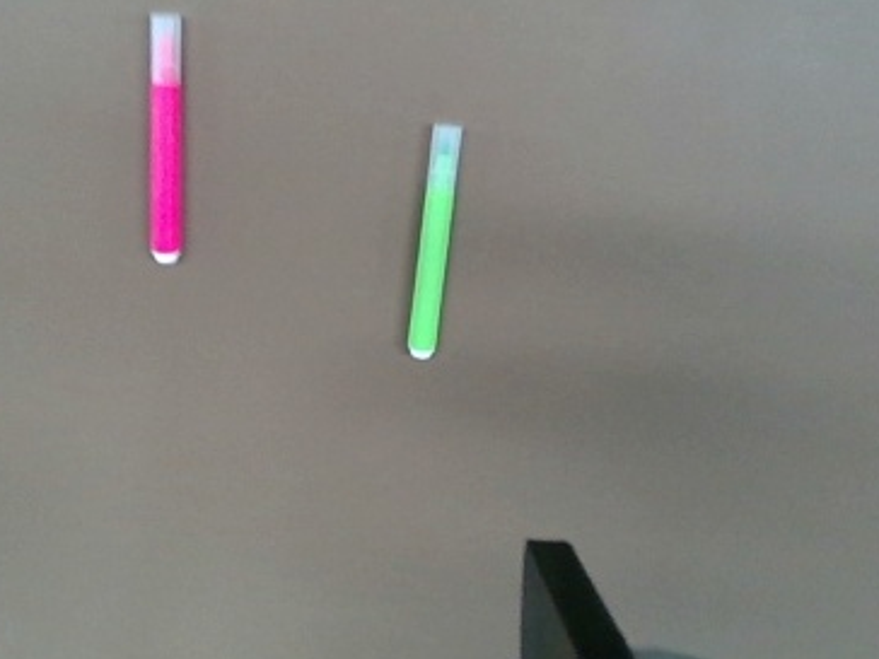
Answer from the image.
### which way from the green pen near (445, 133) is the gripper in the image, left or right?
Left.

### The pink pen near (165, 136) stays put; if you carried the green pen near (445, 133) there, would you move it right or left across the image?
Left.

